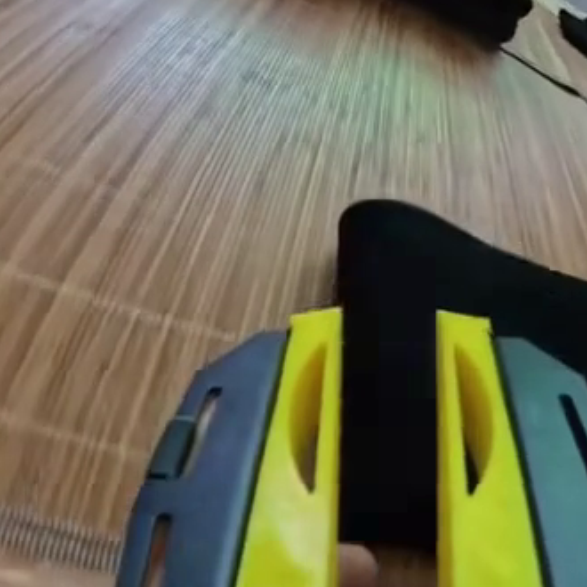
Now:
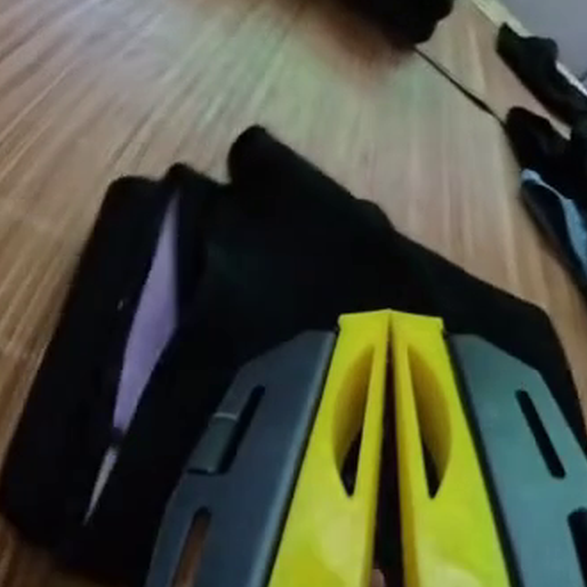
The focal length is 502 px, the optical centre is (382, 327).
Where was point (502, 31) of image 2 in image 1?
[561, 16]
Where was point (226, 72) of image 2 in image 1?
[366, 94]
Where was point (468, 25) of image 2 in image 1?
[534, 17]
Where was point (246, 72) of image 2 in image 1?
[380, 92]
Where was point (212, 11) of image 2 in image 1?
[331, 42]
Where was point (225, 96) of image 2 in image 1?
[373, 116]
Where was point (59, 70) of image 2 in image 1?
[230, 108]
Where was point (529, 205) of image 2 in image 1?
out of view
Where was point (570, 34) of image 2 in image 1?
out of view
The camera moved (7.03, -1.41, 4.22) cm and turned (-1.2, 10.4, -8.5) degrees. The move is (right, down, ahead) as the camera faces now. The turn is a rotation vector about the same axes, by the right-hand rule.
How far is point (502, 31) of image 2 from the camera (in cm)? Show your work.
Match in image 1: (561, 16)
Lens distortion: too large to triangulate
Estimated depth ≈ 109.5 cm
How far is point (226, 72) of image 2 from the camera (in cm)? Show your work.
Match in image 1: (366, 94)
Lens distortion: too large to triangulate
Estimated depth ≈ 37.6 cm
